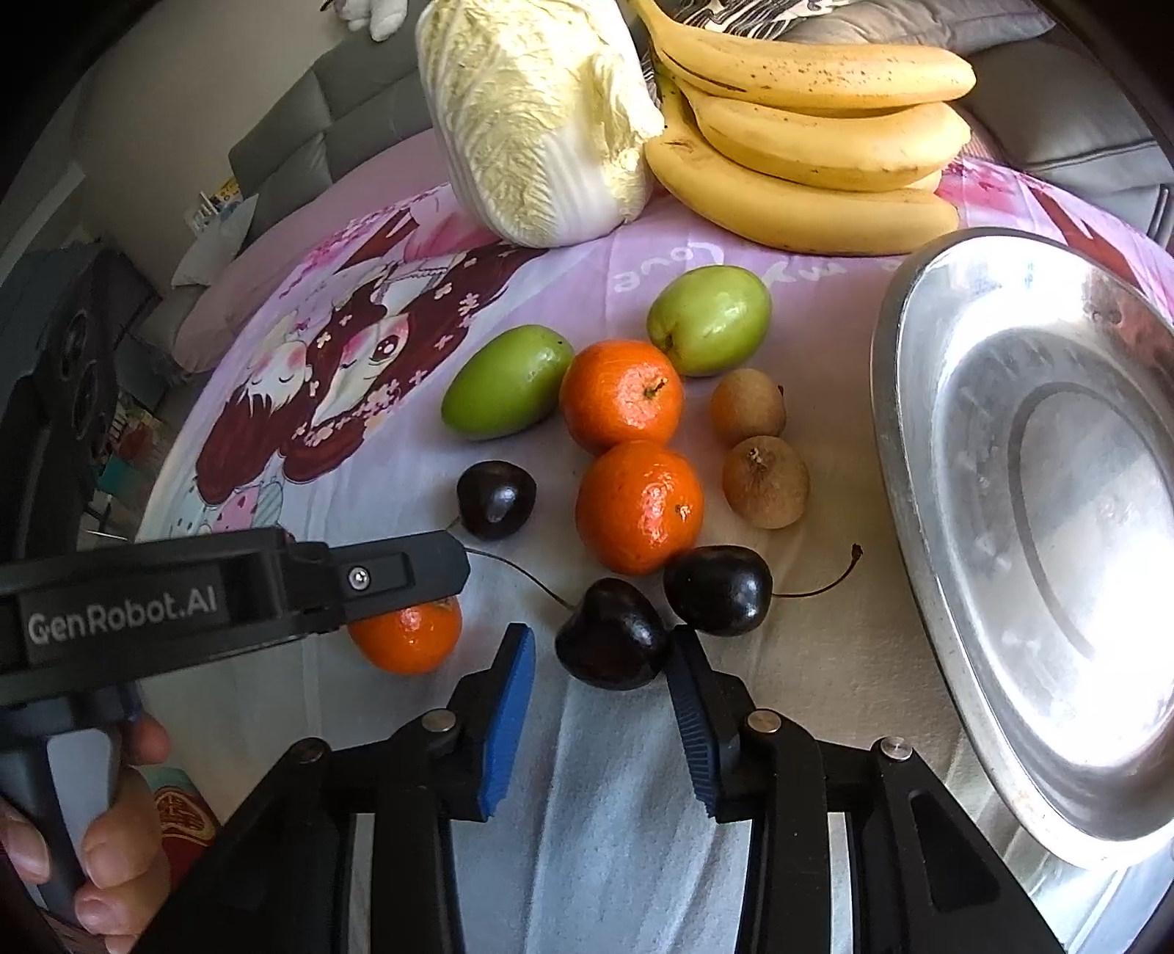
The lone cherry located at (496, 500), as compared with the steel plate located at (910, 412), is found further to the left in the image.
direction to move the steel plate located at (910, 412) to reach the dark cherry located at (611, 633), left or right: left
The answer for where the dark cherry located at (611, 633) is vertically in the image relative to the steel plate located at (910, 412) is down.
